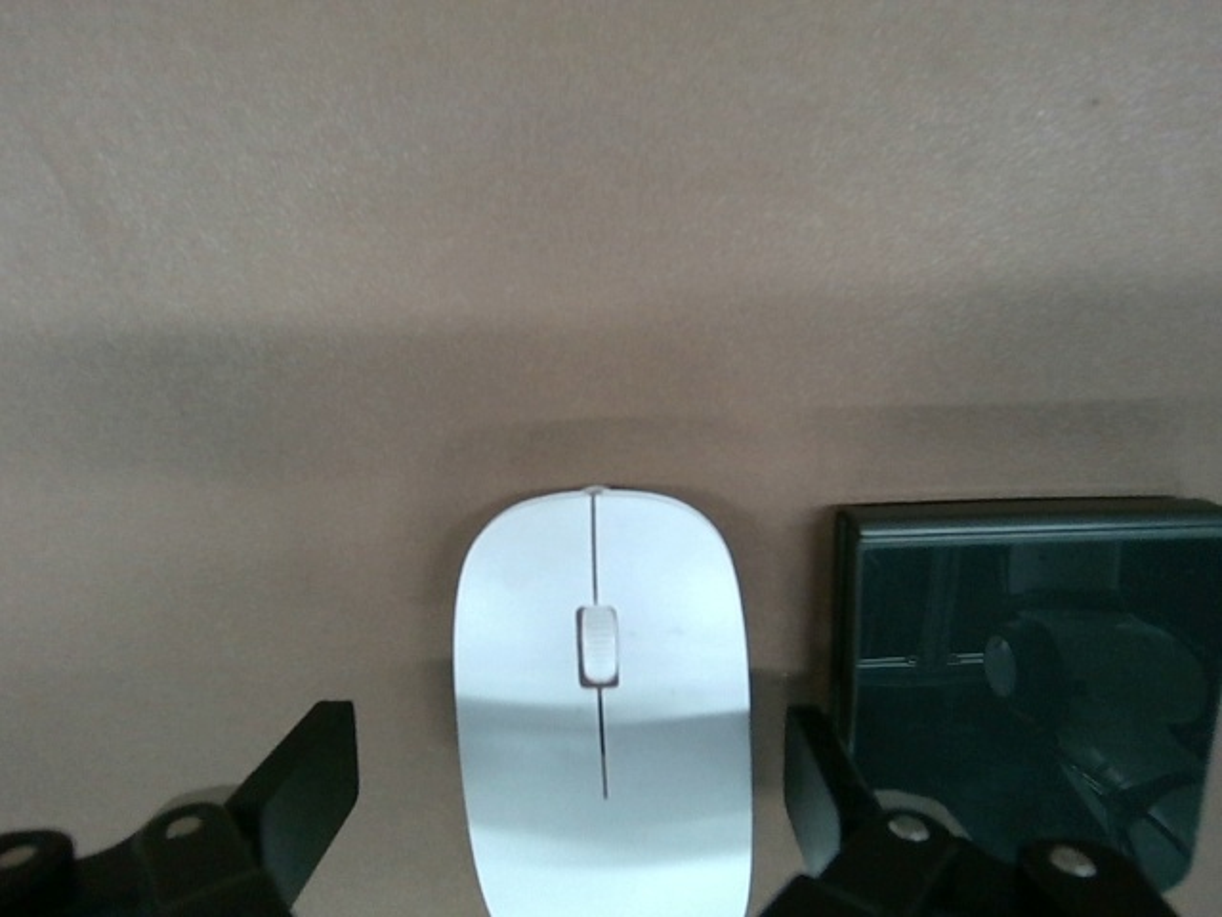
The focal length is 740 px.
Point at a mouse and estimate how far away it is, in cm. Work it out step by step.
Position in the image: (604, 686)
Edges: (457, 702), (749, 702)
Apparent span = 749 − 457 = 292 px
Physical span ≈ 5.4 cm
Distance from the camera = focal length × physical span ÷ apparent span = 740 × 5.4 ÷ 292 = 13.7 cm
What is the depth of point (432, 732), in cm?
16.5
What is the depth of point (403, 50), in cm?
13.2
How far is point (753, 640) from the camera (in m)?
0.157
